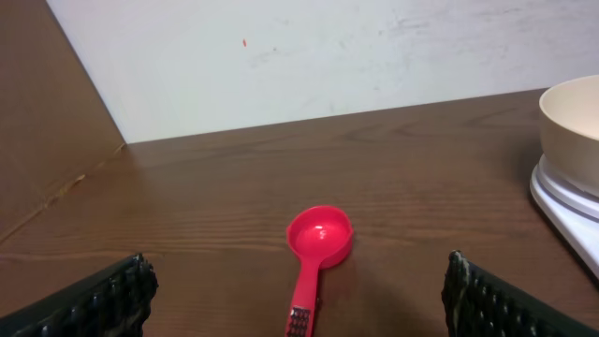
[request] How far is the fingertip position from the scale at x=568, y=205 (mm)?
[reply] 295 mm.
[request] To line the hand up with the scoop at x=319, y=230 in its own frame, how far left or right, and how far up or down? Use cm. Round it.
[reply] Right: 2 cm / down: 13 cm.
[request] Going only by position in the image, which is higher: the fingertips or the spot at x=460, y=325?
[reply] The fingertips.
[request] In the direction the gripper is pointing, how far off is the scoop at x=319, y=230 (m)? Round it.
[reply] 0.20 m.
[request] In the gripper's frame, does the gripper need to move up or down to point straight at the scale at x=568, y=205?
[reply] Down.
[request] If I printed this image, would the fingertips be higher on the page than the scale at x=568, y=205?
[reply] No.
